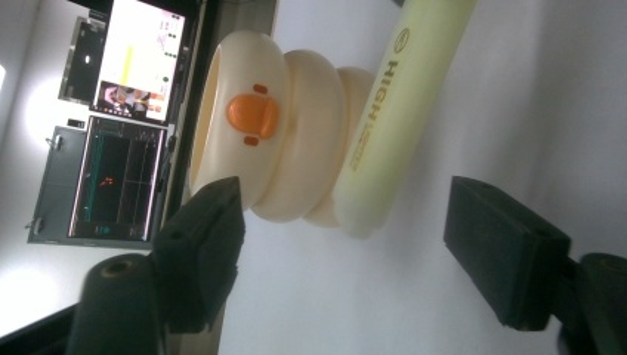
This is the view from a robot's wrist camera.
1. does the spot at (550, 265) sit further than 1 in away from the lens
yes
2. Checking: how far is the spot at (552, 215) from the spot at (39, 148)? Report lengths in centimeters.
482.2 cm
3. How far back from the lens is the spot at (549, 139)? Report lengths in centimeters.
10.9 cm
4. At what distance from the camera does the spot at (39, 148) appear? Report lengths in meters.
3.660 m
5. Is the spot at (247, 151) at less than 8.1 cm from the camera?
no
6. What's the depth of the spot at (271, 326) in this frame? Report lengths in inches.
11.9 in
